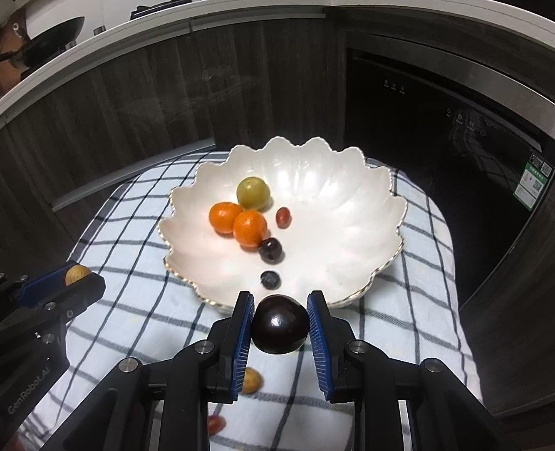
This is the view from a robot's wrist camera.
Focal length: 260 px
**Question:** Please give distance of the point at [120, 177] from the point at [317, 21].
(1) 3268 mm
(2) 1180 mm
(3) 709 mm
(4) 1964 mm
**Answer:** (3) 709 mm

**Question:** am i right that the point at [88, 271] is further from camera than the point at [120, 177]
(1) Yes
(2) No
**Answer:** (2) No

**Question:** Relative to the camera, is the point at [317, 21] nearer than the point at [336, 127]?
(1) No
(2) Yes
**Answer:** (2) Yes

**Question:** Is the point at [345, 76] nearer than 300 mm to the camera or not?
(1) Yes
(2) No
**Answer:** (2) No

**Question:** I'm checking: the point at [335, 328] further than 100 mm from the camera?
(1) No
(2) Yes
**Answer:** (1) No

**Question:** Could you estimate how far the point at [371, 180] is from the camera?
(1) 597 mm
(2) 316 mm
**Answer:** (2) 316 mm

